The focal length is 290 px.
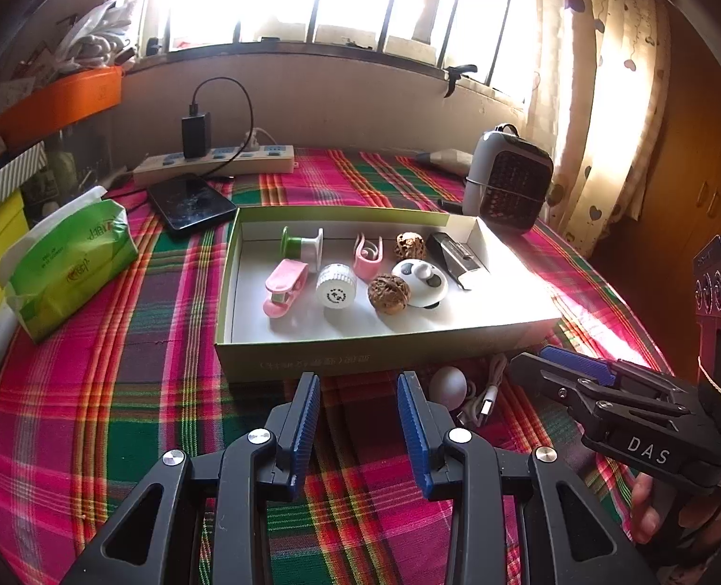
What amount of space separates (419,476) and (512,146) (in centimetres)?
35.4

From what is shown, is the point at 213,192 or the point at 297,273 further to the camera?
the point at 213,192

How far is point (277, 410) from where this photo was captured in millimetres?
91

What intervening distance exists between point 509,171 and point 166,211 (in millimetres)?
400

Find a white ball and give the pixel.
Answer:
(448,384)

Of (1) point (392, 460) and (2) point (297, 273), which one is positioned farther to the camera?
(2) point (297, 273)

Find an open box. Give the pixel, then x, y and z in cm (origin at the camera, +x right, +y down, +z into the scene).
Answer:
[387,351], at (1.5, 3.2, 15.7)

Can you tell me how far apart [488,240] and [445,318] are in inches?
4.55

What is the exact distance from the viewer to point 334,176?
16.10 inches

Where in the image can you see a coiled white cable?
[488,396]

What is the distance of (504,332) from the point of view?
7.04 inches

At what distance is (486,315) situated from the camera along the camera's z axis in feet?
0.754

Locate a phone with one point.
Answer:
(190,205)

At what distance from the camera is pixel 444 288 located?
221 millimetres

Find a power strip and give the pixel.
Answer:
(216,162)

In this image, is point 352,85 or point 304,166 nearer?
point 304,166

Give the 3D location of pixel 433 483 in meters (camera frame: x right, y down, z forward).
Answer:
(0.019, 0.049, 0.062)

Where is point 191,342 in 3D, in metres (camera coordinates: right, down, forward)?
(-0.109, 0.031, 0.164)

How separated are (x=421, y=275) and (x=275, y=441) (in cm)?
17.2

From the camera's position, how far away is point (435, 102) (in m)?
0.524

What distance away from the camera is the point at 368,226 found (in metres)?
0.269

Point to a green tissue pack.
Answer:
[70,264]

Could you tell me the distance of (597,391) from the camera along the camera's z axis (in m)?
0.093
